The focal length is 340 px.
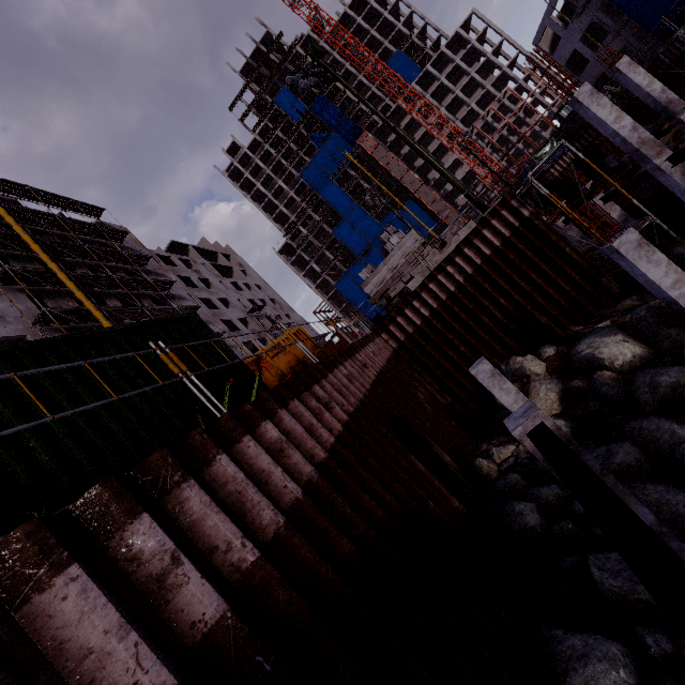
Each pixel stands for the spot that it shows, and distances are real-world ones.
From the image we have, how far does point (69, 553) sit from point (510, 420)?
5.97 metres

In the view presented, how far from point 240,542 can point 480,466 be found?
8895 mm

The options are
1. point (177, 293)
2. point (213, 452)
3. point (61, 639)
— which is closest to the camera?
point (61, 639)

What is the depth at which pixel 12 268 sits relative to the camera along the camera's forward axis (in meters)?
22.6

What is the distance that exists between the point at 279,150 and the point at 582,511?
89037mm

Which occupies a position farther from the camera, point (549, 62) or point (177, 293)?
point (177, 293)

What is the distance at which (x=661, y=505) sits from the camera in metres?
6.29

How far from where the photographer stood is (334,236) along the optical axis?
7556 centimetres

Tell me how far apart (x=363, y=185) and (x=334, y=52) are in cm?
2904

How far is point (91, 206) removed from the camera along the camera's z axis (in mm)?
37344

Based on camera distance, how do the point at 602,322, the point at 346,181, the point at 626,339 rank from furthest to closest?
the point at 346,181 > the point at 602,322 > the point at 626,339

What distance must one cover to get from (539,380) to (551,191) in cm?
3434

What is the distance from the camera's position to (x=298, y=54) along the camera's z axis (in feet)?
247

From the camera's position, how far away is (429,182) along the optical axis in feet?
230

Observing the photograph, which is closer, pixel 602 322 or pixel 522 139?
pixel 602 322

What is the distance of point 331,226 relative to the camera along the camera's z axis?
79.7m

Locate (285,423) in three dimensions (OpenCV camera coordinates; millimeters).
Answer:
(-787, 1111, 4707)

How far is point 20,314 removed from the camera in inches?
890

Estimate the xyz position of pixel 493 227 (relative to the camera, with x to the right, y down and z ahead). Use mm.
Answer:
(6211, -4719, 14047)

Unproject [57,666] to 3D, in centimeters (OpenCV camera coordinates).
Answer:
(-144, 163, 172)

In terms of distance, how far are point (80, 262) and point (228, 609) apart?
38016mm

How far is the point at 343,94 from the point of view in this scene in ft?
246

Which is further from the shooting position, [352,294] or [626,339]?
[352,294]
